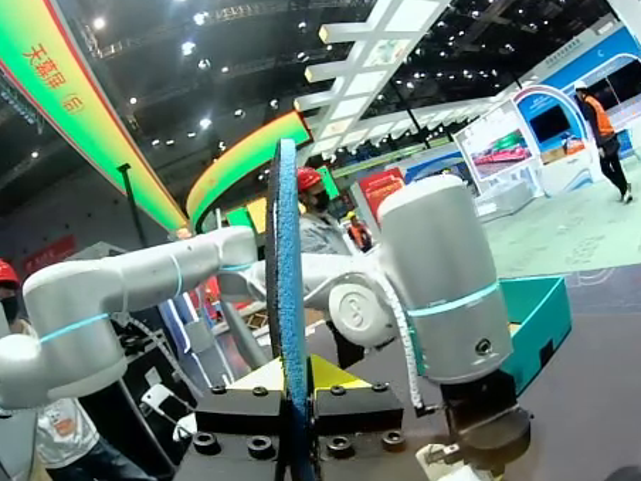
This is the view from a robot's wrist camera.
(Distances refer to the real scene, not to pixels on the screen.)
Input: How far do you reckon point 81,64 is from point 243,162?
Output: about 474 cm
Input: Calculate the distance from point 335,68 to point 247,43.
Output: about 235 cm
Input: From the camera, how far is point 243,162?
Output: about 739 cm
Input: I'm trying to tell which is farther from the camera, point 335,68 or point 362,146.
Output: point 362,146
